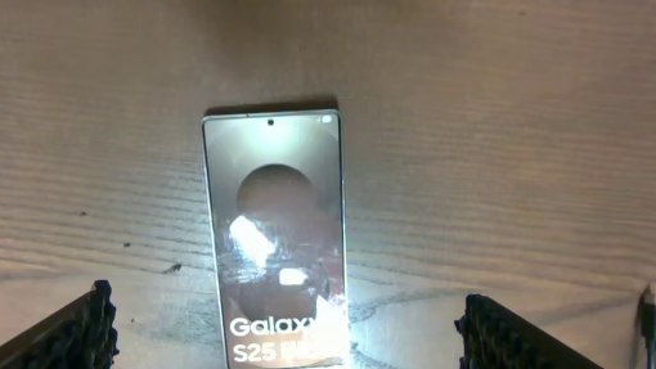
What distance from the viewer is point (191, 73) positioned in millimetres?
225

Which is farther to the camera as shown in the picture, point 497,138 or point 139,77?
point 497,138

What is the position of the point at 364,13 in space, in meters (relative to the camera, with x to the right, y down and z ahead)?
(0.020, -0.094, 0.228)

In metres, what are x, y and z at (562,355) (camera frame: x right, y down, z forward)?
(0.037, 0.027, 0.069)

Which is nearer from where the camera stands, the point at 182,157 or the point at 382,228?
the point at 182,157

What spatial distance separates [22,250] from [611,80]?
0.36 m

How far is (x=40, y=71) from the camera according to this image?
0.21 meters

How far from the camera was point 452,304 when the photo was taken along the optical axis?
28.2cm

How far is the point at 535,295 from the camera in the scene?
11.34 inches

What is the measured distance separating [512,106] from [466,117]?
2.8 centimetres

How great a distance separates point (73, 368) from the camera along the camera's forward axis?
0.243 ft

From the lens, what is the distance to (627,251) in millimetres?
287

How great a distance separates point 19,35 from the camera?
0.683 ft

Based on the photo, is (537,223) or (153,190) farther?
(537,223)

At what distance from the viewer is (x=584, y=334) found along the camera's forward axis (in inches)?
11.82

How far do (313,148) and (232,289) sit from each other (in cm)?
9.9

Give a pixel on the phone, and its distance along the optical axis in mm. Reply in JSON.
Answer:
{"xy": [274, 241], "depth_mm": 246}

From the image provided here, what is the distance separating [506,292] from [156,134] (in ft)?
0.80
